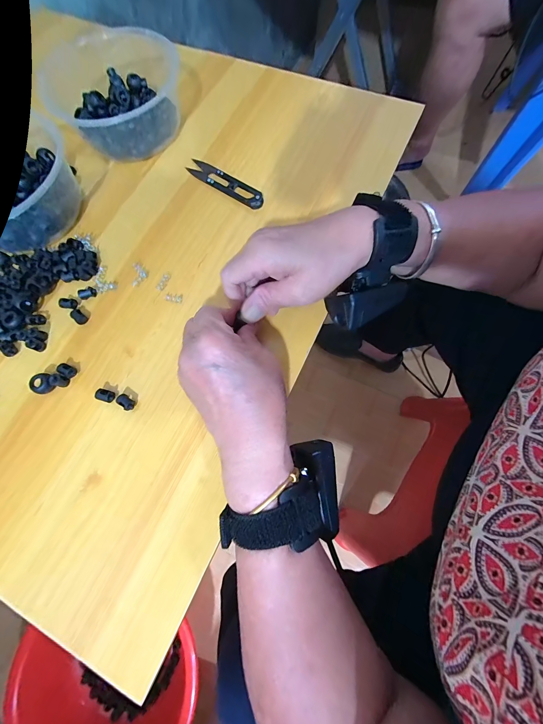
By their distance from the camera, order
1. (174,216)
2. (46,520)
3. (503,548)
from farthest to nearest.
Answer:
(174,216)
(46,520)
(503,548)

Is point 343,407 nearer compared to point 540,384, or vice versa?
point 540,384

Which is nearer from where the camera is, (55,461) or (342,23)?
(55,461)

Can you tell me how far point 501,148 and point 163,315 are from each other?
911 millimetres

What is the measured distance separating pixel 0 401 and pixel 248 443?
9.16 inches

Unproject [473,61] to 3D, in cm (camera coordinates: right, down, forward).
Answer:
(39.4, -58.5, 54.2)

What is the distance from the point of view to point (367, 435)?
69.4 cm

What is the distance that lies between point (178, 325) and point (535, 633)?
0.28 meters

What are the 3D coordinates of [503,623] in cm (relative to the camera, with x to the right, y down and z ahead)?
(10.0, 11.3, 12.0)

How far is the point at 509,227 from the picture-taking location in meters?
0.21

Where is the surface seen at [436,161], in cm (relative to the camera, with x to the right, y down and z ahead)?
(49.7, -60.3, 83.8)

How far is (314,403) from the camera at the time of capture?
2.361 ft

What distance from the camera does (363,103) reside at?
320mm

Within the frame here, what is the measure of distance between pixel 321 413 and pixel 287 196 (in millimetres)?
538

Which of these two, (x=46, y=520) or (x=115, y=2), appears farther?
(x=115, y=2)

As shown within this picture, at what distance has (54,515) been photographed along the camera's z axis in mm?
213

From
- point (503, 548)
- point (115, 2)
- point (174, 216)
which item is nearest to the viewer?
point (503, 548)

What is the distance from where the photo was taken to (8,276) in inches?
10.45

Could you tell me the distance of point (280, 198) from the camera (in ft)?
0.93

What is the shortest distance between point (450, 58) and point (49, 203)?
769 mm

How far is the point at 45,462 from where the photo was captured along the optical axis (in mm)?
225

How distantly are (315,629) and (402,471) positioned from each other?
1.935 feet

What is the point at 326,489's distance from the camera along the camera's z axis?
212mm
